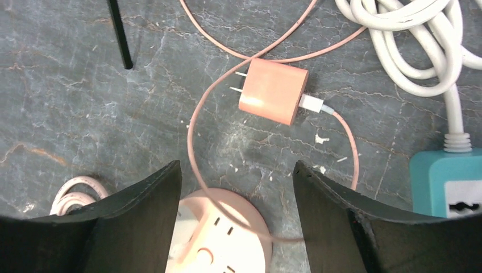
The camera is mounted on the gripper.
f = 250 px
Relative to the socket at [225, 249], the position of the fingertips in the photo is higher.
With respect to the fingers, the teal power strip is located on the right.
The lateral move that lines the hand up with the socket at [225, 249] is 10 mm left.
